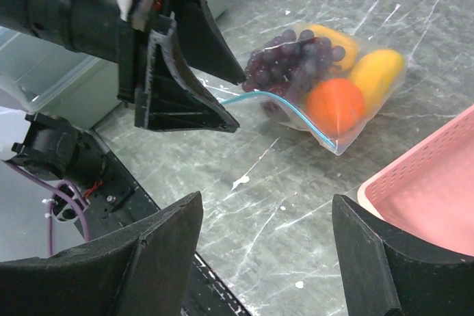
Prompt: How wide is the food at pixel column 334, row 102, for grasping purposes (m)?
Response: 0.073 meters.

